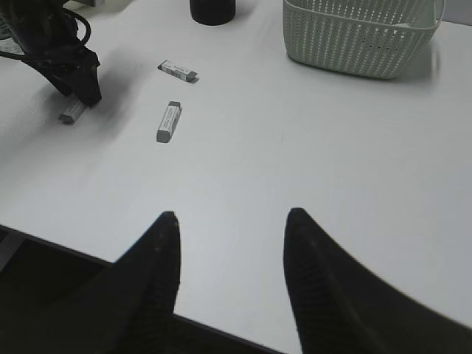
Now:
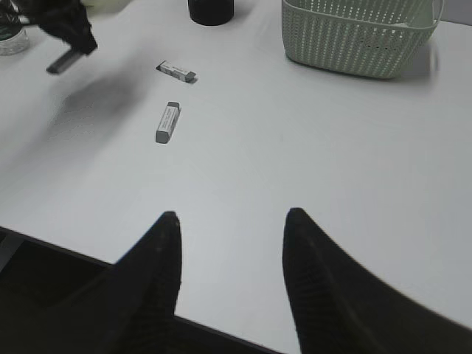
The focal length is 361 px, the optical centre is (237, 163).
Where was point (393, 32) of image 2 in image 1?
[394, 32]
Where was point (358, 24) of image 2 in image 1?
[359, 24]
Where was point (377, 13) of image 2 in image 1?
[378, 13]
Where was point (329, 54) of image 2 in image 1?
[330, 54]
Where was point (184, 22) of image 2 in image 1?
[185, 22]
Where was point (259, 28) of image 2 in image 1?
[261, 28]
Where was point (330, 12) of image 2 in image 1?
[331, 12]
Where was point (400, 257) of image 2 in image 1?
[402, 258]
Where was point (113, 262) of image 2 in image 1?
[113, 261]
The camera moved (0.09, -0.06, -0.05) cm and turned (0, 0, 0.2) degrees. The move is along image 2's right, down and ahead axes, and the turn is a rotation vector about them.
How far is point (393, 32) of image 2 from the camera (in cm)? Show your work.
In image 1: (394, 32)
Lens distortion: small
Corrected for the turn = (394, 32) rotated by (0, 0, -0.2) degrees = (394, 31)
Shift in x = 394 - 393 = 1 px, too small to triangulate
Estimated depth ≈ 44.6 cm
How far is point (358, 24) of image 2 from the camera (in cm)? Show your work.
In image 1: (359, 24)
Lens distortion: small
Corrected for the turn = (359, 24) rotated by (0, 0, -0.2) degrees = (359, 24)
Shift in x = 359 - 358 = 1 px, too small to triangulate
Estimated depth ≈ 45.0 cm
